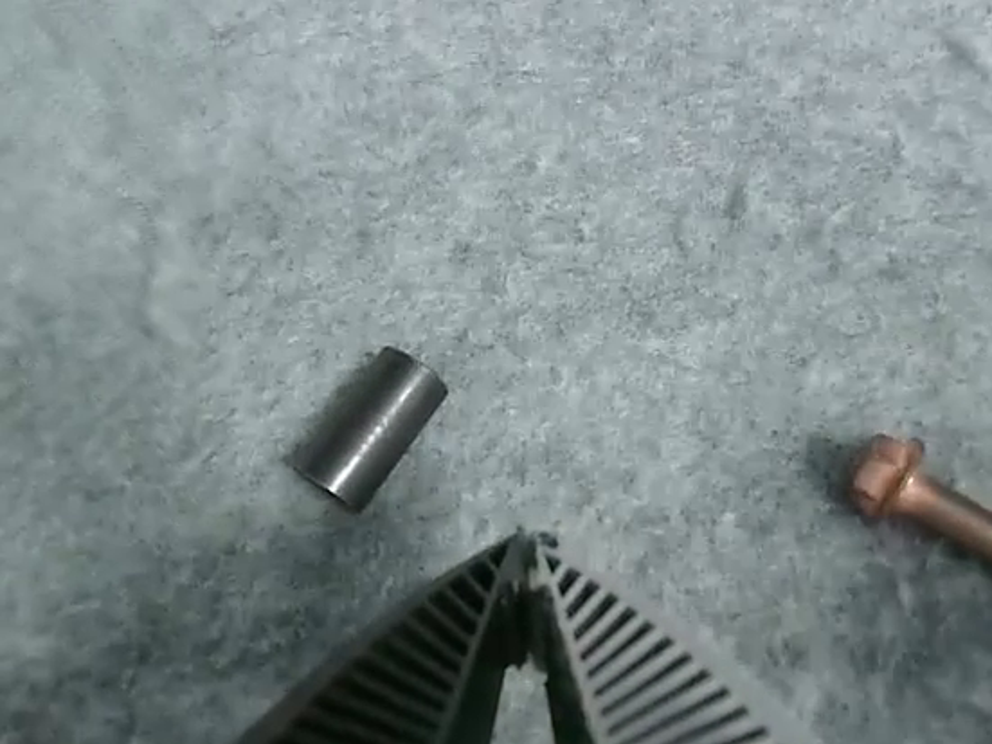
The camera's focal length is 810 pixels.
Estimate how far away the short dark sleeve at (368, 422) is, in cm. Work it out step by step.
Physical size ≈ 3.4 cm
Edges: (320, 488), (417, 358)
Size in pixels = √((417 − 320)² + (488 − 358)²) = 162 px
Depth = focal length × physical size ÷ size in pixels = 810 × 3.4 ÷ 162 = 17.0 cm
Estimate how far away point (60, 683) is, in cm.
17.0
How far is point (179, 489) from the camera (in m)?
0.184
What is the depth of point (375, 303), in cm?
19.9
